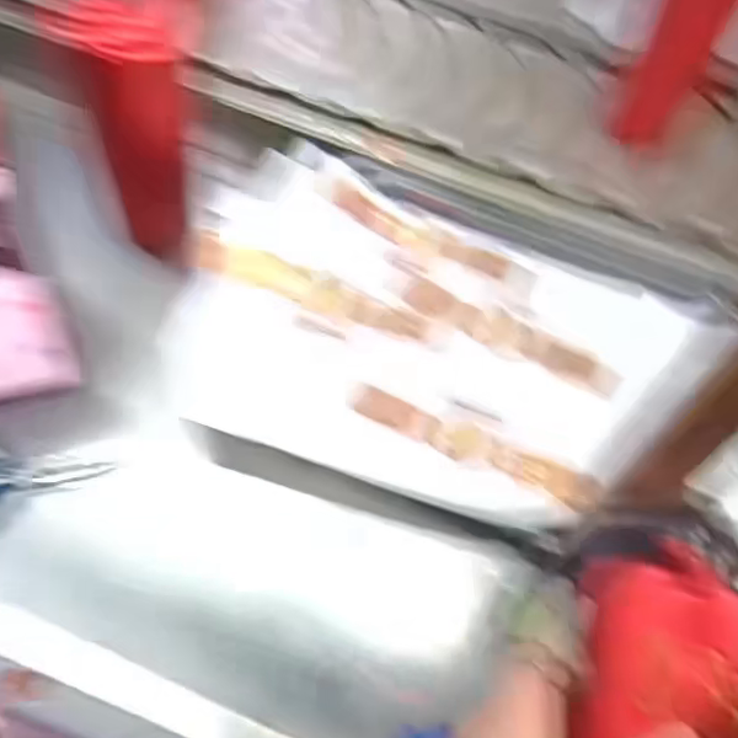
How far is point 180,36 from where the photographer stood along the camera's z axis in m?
0.666

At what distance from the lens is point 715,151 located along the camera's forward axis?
2.039ft

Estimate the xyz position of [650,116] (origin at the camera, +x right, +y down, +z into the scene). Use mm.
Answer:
(241, -215, 619)

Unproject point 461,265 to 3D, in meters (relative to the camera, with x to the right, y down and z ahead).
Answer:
(0.074, -0.082, 0.569)

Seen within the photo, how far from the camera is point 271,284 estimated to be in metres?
0.532

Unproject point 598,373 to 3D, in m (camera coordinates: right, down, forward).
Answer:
(0.166, 0.004, 0.511)

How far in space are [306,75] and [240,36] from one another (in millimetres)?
72

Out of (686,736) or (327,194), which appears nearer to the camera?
(686,736)

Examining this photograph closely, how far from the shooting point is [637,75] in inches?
24.61

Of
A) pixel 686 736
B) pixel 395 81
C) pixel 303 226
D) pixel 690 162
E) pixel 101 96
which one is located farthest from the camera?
pixel 395 81

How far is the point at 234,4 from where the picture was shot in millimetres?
697

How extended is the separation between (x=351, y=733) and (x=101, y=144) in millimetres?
425

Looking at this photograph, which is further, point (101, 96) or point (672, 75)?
point (672, 75)

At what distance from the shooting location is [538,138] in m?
0.644

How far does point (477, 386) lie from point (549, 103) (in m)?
0.308

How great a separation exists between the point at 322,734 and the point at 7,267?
328mm

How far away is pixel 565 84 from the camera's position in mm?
669

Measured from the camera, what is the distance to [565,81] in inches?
26.40

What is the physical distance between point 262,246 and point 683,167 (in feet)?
1.221

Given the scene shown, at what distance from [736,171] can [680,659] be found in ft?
1.486

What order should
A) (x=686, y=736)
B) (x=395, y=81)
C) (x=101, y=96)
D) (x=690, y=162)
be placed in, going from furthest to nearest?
(x=395, y=81), (x=690, y=162), (x=101, y=96), (x=686, y=736)

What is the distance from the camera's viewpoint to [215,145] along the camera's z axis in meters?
0.543

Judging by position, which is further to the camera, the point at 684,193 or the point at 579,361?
the point at 684,193
